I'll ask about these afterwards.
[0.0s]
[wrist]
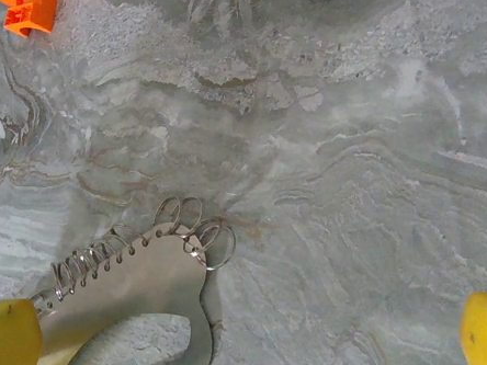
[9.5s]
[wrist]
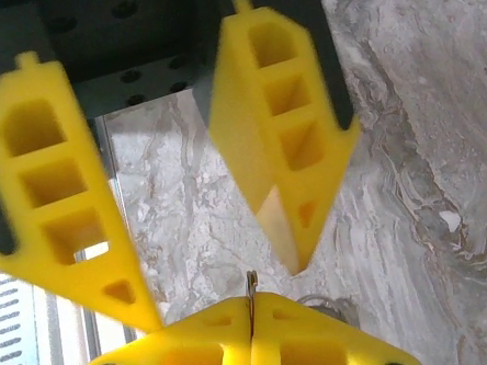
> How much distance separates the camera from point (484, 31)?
About 21.1 inches
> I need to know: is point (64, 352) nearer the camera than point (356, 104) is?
Yes
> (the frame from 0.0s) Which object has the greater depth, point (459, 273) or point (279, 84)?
Point (279, 84)
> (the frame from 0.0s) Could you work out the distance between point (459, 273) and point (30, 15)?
About 12.3 inches
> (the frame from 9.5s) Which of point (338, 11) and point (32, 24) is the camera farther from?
Point (338, 11)
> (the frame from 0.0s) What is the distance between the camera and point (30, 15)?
About 11.8 inches
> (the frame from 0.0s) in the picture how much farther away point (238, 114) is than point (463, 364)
About 2.5 inches
